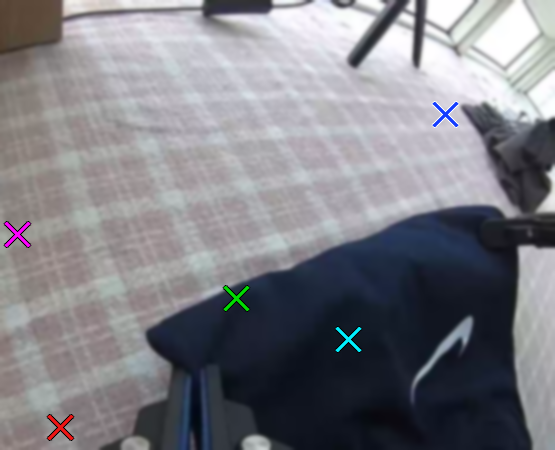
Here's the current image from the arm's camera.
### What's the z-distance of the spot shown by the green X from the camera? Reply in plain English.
The depth of the spot shown by the green X is 5.8 inches.

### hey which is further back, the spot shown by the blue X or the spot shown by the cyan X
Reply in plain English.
Of the spot shown by the blue X and the spot shown by the cyan X, the camera is farther from the spot shown by the blue X.

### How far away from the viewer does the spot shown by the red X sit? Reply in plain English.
Looking through the camera, the spot shown by the red X is about 4.4 inches away.

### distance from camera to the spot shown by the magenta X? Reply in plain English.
The camera sees the spot shown by the magenta X at a depth of 5.5 inches.

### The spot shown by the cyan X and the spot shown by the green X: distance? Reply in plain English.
The estimated distance from the spot shown by the green X to the spot shown by the cyan X is 2.2 inches.

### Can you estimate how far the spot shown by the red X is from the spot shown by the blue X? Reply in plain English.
The distance from the spot shown by the blue X to the spot shown by the red X is 21.9 inches.

